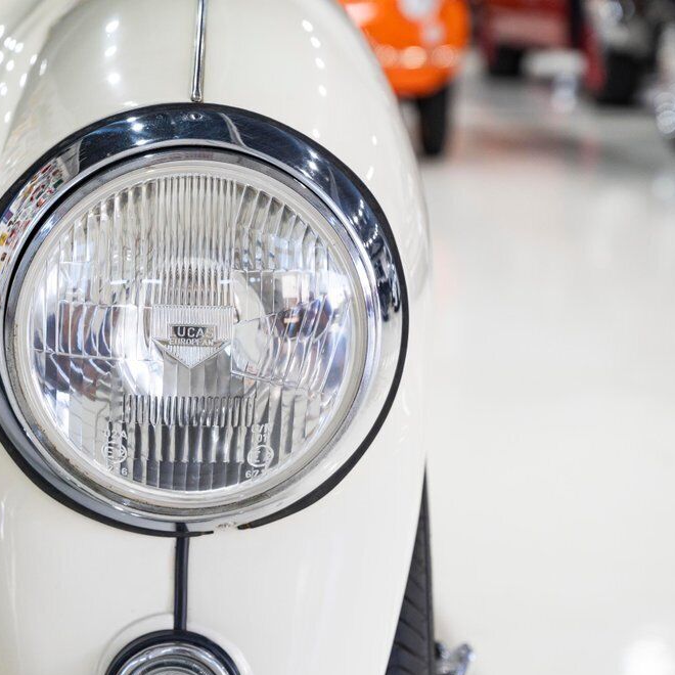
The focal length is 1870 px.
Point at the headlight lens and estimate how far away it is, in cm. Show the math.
Position in the image: (187, 334)
Endpoints: (25, 426), (346, 238)
Size in pixels = sqrt((346 - 25)**2 + (426 - 238)**2) = 372 px
Physical size ~ 17.0 cm
Depth = focal length * physical size / size in pixels = 1870 * 17.0 / 372 = 85.5 cm
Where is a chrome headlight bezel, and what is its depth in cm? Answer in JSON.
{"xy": [125, 152], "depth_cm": 84.5}
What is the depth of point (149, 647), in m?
0.89
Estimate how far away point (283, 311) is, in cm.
85.6
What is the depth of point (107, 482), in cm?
86.4
